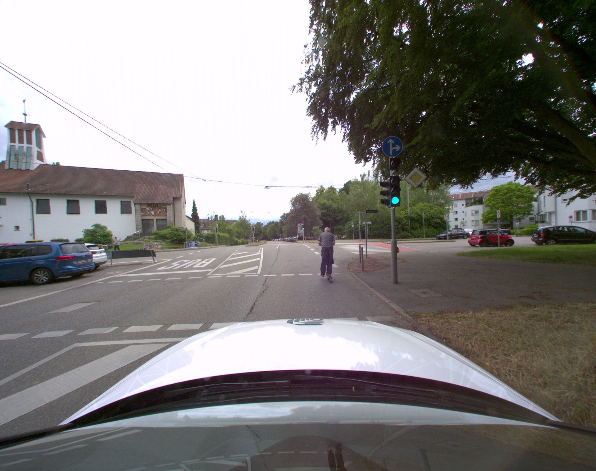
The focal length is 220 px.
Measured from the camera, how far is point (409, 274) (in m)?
7.55

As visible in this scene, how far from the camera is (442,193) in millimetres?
40385

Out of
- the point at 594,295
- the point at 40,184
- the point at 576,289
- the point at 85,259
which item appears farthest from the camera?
the point at 40,184

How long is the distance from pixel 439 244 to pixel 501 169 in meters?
13.1

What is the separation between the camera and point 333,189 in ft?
245

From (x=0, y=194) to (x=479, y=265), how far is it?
54463 millimetres

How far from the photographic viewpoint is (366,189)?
138 feet

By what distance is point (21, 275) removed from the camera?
27.4 ft

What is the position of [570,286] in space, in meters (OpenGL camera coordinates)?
(6.00, -1.16, -5.00)

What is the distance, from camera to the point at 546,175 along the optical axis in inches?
497

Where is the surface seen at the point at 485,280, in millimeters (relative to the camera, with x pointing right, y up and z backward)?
(5093, -1251, -6178)

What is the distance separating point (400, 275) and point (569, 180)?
1090 cm

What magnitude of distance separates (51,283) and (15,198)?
39.6 metres

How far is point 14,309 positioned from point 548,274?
13919 millimetres

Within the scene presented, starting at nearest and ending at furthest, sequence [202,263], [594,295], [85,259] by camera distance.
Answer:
1. [594,295]
2. [85,259]
3. [202,263]

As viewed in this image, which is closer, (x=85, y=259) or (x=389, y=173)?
(x=389, y=173)

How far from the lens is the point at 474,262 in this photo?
9.21 metres

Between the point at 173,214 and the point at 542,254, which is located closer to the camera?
the point at 542,254

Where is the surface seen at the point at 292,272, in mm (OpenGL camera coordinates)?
(-377, -1542, -9045)

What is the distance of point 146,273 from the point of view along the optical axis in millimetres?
10014

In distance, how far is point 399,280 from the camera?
271 inches

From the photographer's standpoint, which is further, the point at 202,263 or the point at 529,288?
the point at 202,263

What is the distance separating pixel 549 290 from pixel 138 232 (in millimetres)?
44222
